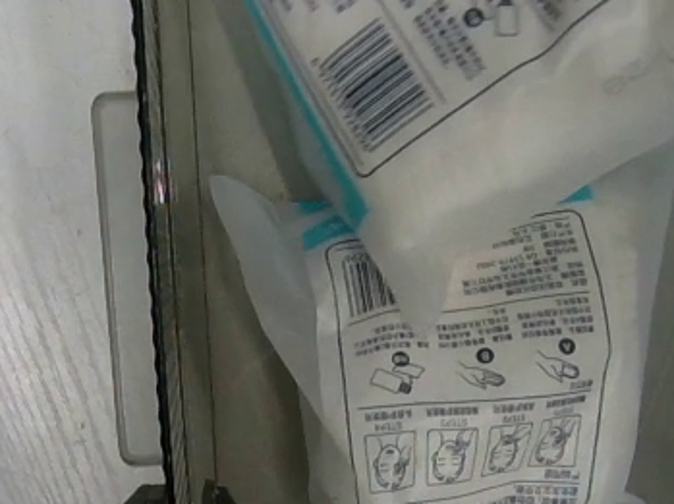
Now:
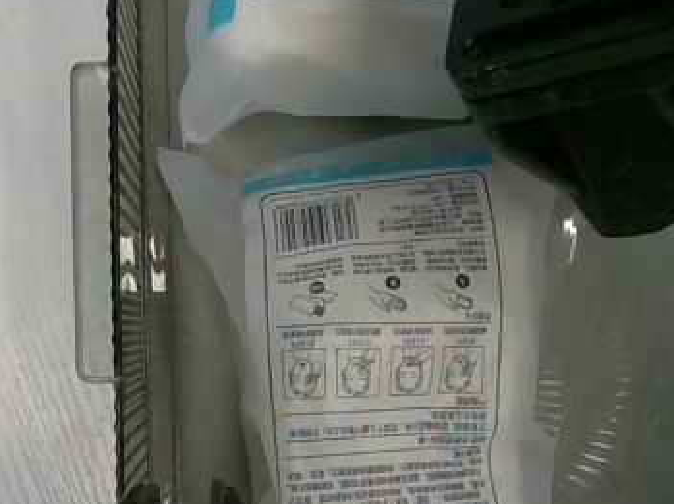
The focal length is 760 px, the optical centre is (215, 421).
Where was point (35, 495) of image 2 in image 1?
out of view
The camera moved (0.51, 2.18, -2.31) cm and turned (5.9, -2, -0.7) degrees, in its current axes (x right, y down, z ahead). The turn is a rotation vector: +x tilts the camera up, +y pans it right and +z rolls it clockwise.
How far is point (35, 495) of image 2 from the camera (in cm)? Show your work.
In image 1: out of view, so can't triangulate
Depth by eye: about 22.3 cm
